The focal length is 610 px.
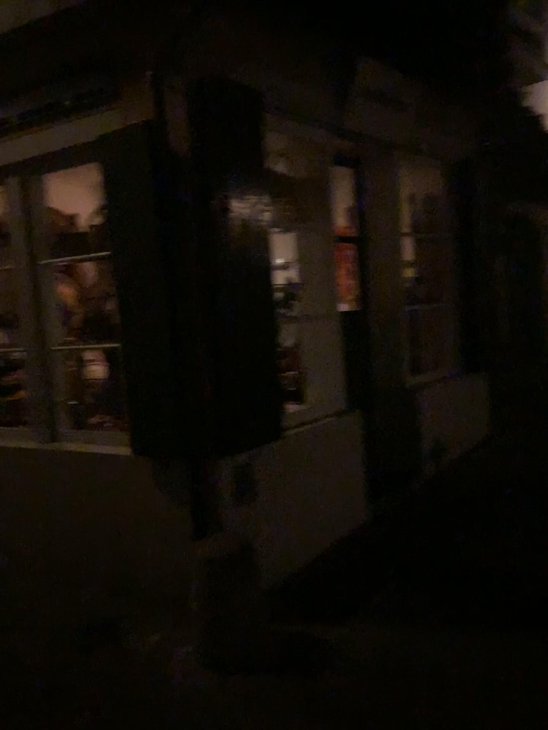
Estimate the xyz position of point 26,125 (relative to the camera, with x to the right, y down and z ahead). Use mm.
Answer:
(-1261, -1182, 3109)

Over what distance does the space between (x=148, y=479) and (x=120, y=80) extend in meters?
1.95

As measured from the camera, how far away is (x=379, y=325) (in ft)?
14.8

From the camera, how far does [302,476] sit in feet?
11.9

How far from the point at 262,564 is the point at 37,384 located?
1644 mm

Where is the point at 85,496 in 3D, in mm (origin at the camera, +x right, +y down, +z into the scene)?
(-1010, 752, 3287)

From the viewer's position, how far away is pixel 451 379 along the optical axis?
4754 millimetres

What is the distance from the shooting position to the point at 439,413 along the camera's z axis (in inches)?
180

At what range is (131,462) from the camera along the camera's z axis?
317cm

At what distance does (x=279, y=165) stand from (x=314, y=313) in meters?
0.98

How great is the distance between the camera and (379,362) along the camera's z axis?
14.8 feet

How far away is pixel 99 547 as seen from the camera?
3146 mm

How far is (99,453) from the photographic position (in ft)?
10.5

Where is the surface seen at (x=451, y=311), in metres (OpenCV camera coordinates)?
(1.42, -0.37, 4.86)

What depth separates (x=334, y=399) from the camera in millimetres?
4137
